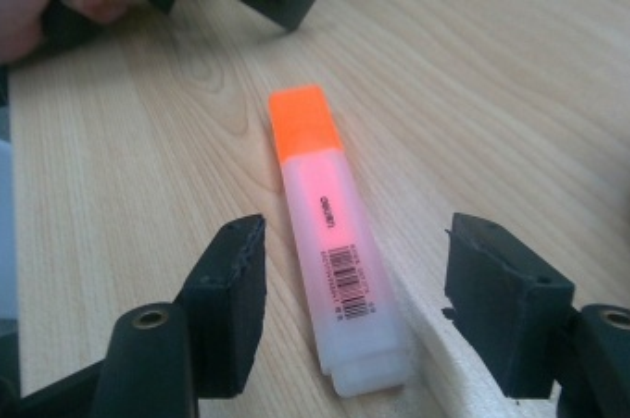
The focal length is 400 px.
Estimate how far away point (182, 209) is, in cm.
15.8
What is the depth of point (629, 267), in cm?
12.8
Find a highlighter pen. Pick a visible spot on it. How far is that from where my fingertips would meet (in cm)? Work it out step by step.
Where the fingertips would meet: at (355, 245), depth ≈ 11.2 cm
Highlighter pen: at (354, 317), depth ≈ 11.1 cm
Ahead = object depth − fingertip depth = 11.1 − 11.2 = -0.1 cm
Right of the fingertips ≈ 0.0 cm
Down from the fingertips ≈ 2.0 cm
Total distance = √(ahead² + right² + down²) = √((-0.1)² + 0.0² + 2.0²) = 2.0 cm
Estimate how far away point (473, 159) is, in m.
0.160
